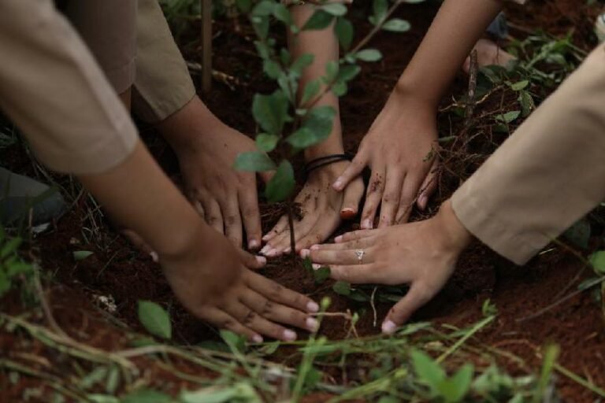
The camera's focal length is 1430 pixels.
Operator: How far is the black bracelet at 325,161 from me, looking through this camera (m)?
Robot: 1.6
